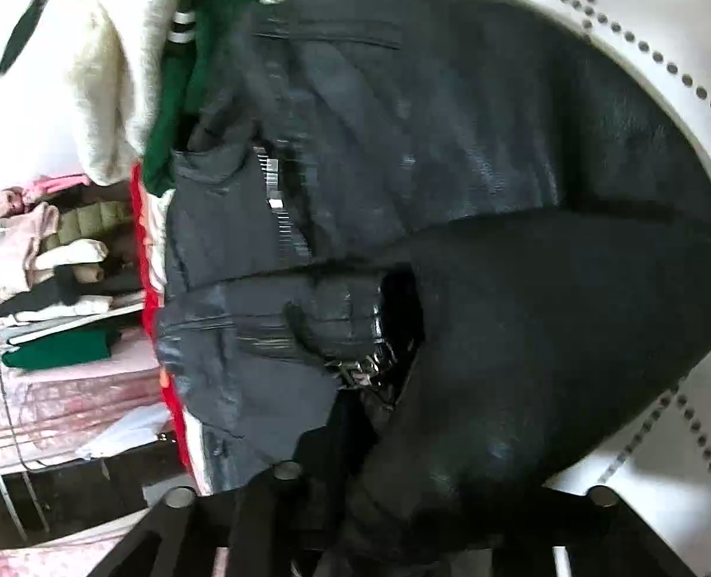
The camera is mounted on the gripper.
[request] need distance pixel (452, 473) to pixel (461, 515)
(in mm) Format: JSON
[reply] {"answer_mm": 11}
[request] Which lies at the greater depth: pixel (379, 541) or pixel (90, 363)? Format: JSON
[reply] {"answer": "pixel (90, 363)"}
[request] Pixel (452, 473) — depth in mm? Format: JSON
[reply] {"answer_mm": 67}
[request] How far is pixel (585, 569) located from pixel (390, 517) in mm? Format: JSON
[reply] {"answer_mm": 47}
